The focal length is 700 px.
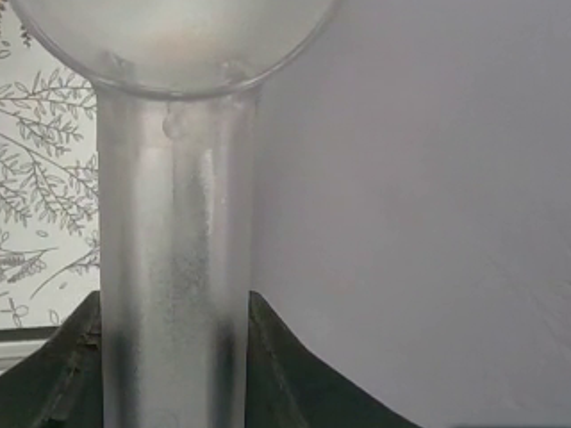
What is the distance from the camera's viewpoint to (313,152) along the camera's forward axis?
1.150 ft

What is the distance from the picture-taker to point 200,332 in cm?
10.9

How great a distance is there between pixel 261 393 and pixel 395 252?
222 mm

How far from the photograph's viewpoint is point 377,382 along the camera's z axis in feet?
1.051

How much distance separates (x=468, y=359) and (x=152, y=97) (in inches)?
8.57

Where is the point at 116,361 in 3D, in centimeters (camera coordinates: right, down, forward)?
(-2.7, 2.4, 11.0)

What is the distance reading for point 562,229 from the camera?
251 mm

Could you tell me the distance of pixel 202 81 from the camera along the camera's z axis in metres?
0.095

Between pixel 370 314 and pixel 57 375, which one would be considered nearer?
pixel 57 375

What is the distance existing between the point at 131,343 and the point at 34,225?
225mm

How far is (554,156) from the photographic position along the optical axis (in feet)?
0.831

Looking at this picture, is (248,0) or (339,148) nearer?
(248,0)

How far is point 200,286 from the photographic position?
0.350 ft

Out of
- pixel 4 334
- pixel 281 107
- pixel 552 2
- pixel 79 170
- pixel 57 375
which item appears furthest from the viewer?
pixel 281 107

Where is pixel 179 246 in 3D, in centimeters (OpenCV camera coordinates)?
(-1.6, 0.5, 10.4)

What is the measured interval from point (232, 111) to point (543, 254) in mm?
186

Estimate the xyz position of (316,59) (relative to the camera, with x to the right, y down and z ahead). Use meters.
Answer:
(0.014, -0.075, 0.346)

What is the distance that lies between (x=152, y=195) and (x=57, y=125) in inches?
8.43

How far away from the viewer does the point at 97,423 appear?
9.7 cm

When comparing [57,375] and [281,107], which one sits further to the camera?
[281,107]

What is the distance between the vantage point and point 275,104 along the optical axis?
1.224 ft

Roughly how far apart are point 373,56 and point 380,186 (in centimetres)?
5.8

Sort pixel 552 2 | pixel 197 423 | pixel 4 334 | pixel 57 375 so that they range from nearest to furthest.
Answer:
pixel 57 375
pixel 197 423
pixel 552 2
pixel 4 334
